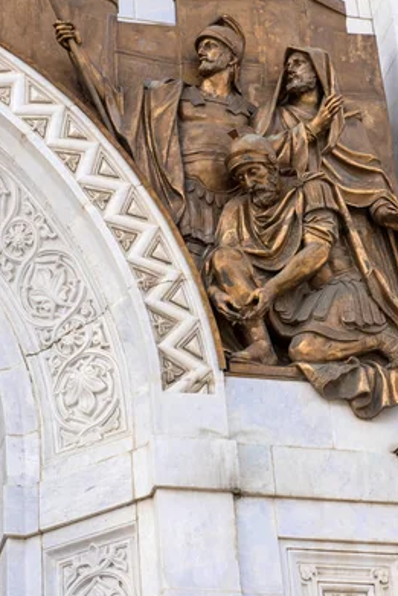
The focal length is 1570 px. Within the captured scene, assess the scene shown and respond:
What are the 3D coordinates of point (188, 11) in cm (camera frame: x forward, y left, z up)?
(1164, 8, 214)

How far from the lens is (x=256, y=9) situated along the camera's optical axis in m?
11.8

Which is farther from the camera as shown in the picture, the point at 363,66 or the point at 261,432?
the point at 363,66

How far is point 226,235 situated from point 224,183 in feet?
1.58

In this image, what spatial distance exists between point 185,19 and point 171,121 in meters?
1.05

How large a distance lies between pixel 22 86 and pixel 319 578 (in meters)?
3.90

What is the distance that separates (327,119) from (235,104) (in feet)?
2.23

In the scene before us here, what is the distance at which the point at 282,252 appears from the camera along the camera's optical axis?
10667 millimetres

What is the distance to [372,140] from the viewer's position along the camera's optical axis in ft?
37.5

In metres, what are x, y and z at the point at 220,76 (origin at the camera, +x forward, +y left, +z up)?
(11.37, -0.16, 1.61)

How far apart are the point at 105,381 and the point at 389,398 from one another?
185cm

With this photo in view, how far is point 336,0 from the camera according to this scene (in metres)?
12.1

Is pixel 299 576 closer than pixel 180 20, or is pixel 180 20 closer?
pixel 299 576

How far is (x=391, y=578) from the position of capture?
9833 mm

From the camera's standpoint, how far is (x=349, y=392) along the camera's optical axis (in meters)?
10.2

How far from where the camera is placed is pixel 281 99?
11.5 metres

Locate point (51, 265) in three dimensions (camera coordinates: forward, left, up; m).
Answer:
(10.58, 1.00, 0.22)

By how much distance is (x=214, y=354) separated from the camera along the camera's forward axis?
33.1 ft

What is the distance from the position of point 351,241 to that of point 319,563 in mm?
2364

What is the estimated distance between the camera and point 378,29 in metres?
12.3
